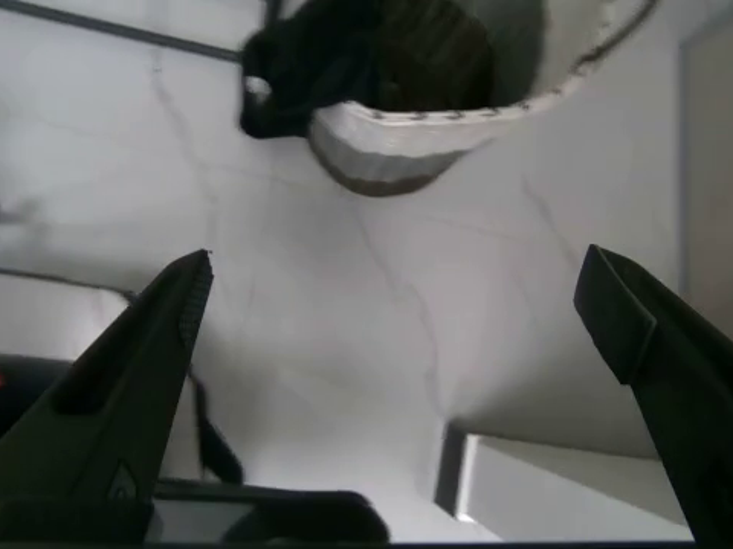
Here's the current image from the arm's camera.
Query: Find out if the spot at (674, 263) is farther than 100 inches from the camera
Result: Nope.
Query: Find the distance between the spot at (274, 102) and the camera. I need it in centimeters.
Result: Approx. 49.5 centimeters.
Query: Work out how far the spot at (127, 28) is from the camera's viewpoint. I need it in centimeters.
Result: Approx. 83.8 centimeters.
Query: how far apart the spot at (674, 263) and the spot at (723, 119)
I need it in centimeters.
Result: Approx. 32.2 centimeters.
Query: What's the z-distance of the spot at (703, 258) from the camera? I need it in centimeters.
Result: Approx. 108.7 centimeters.
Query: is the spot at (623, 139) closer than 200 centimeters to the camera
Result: Yep.
